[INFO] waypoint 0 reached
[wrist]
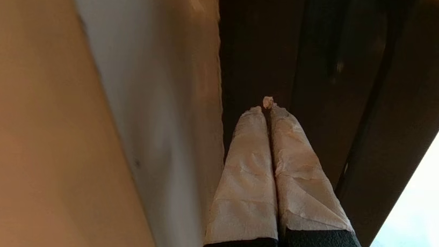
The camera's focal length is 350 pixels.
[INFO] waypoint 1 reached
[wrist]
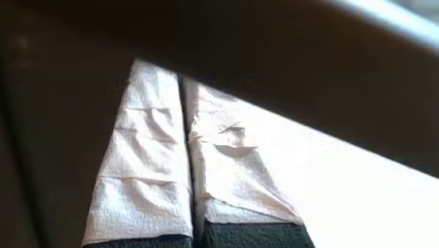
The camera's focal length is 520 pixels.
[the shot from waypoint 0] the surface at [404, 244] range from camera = 110.7 centimetres
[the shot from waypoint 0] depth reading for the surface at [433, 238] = 111.9 centimetres
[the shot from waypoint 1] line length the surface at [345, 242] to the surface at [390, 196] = 18.8 centimetres
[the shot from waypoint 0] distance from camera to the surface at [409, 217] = 117.4 centimetres
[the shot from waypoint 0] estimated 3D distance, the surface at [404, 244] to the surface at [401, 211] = 12.5 centimetres
